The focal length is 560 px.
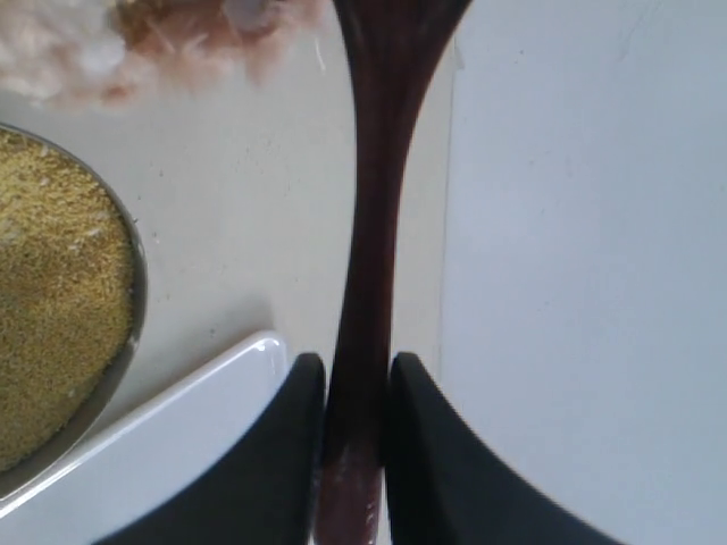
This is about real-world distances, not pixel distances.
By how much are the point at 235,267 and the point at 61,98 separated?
6.25 inches

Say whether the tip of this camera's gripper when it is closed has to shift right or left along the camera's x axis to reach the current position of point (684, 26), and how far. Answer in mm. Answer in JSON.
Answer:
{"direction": "right", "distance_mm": 232}

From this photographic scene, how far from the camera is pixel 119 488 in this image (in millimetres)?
365

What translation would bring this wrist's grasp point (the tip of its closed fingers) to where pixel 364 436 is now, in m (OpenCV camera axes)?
(0.001, 0.003, -0.017)

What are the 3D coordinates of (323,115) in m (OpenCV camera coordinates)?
(-0.028, -0.099, 0.416)

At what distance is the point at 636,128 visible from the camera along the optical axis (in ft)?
1.487

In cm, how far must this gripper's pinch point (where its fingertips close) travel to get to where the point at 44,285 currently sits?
16.8

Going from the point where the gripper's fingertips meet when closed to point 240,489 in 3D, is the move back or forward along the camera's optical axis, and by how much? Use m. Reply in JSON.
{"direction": "back", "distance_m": 0.051}

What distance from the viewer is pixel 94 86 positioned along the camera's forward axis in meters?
0.278

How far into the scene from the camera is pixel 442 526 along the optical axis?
0.063 metres

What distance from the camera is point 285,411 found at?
0.297 feet

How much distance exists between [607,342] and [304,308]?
30.2 cm

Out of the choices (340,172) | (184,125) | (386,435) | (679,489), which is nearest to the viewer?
(386,435)

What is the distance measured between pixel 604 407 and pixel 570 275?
0.151m

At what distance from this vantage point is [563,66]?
470mm

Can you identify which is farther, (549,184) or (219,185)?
(549,184)

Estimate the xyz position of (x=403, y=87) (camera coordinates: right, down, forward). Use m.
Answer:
(0.008, -0.028, 0.099)

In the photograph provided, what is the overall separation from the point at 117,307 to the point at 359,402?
7.01 inches

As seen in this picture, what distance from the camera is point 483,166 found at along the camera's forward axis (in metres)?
0.560

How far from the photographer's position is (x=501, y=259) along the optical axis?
0.593 metres

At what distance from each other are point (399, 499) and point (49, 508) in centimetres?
31.4

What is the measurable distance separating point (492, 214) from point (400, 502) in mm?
504

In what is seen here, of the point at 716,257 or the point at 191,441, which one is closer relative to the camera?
the point at 191,441

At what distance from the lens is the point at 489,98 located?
526mm

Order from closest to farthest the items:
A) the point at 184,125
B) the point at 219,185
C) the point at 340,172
1. the point at 184,125
2. the point at 219,185
3. the point at 340,172

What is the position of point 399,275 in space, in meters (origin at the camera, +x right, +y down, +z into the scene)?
(0.040, 0.028, 0.580)

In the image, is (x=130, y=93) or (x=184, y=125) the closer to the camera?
(x=130, y=93)
